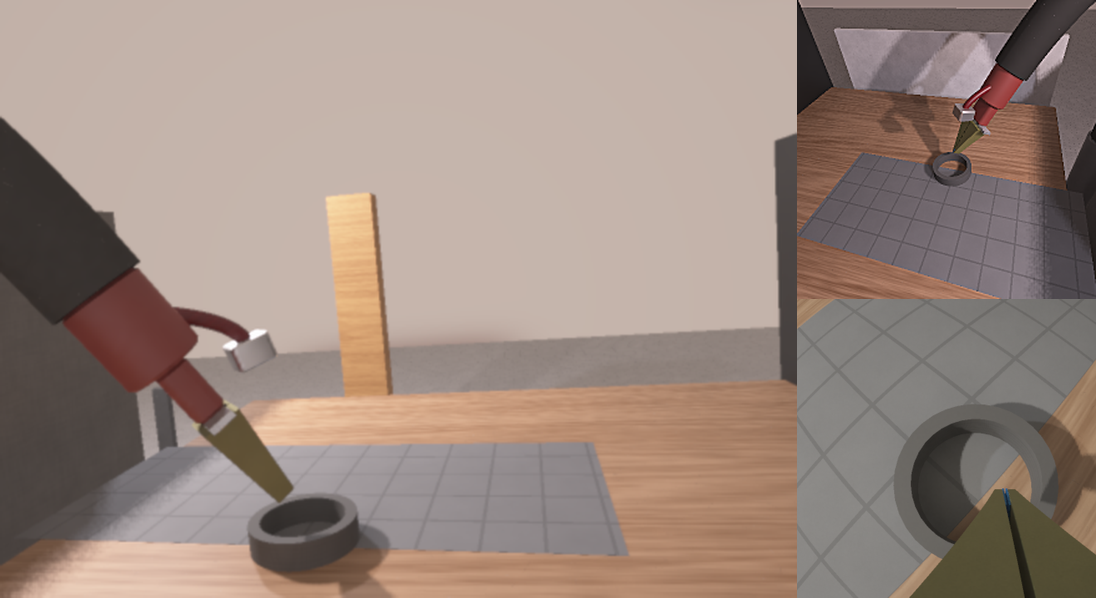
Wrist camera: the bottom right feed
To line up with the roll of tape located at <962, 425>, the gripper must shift left.
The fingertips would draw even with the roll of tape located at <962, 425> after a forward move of 2.3 inches.
